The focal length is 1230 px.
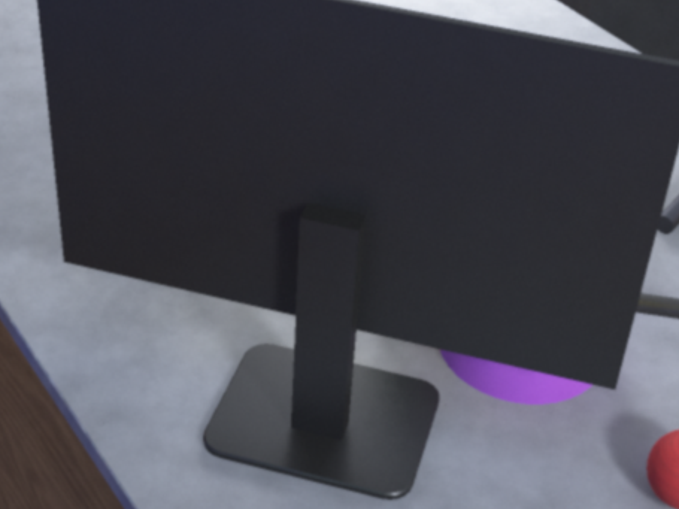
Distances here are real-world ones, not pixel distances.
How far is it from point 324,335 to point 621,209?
0.315 metres

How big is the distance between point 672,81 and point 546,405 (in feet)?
1.590

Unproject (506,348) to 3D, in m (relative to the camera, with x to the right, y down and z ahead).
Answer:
(0.159, 0.089, 1.162)

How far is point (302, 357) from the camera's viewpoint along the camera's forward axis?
120.8cm

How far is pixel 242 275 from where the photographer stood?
47.31 inches

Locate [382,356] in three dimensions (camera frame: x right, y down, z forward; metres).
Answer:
(0.049, 0.114, 1.378)

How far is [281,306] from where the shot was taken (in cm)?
121.2

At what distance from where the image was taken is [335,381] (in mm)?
1215

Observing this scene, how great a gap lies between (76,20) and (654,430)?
0.727 m

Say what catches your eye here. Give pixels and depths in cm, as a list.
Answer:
- monitor (352,190): 110.3 cm

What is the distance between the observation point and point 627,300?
1089mm

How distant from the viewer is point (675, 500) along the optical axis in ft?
3.907

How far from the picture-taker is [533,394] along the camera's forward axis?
1.321 meters

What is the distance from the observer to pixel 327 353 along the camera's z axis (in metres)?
1.194

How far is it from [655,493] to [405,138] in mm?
452
